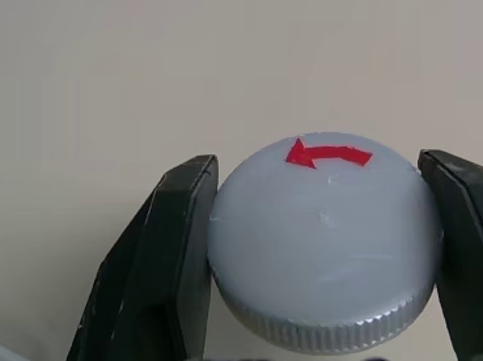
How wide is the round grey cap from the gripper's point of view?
about 1.9 inches
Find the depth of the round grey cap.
about 4.0 inches
